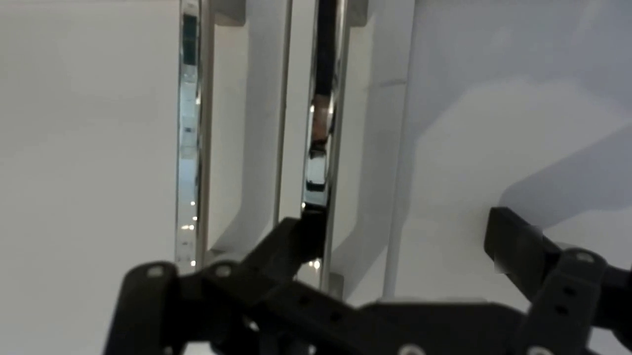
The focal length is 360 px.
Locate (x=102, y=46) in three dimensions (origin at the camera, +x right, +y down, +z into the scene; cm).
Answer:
(-12.7, -7.8, 21.2)

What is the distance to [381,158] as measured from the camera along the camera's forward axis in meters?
0.164

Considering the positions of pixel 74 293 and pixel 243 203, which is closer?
pixel 243 203

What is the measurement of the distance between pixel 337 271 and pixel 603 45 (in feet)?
0.470

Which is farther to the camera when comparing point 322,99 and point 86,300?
point 86,300

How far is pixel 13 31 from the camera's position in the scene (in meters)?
0.232

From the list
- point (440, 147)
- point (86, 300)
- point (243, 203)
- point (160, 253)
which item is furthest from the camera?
point (86, 300)

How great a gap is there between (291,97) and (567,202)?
0.416ft

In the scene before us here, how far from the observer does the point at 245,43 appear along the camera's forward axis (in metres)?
0.177

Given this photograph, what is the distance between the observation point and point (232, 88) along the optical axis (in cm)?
18.2

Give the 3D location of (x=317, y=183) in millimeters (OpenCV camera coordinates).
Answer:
(-1, 2, 136)

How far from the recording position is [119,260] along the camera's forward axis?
9.06 inches

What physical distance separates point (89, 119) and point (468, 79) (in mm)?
216

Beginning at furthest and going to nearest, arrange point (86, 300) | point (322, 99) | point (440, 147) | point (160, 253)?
1. point (86, 300)
2. point (160, 253)
3. point (440, 147)
4. point (322, 99)

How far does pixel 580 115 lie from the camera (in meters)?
0.143

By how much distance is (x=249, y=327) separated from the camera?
0.104m

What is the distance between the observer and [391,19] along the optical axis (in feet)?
0.512

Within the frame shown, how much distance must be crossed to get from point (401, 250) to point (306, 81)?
0.091 meters

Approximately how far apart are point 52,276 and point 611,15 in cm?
34.1

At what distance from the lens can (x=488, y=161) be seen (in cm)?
15.4

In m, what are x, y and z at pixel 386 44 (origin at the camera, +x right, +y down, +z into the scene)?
(0.030, -0.058, 0.158)
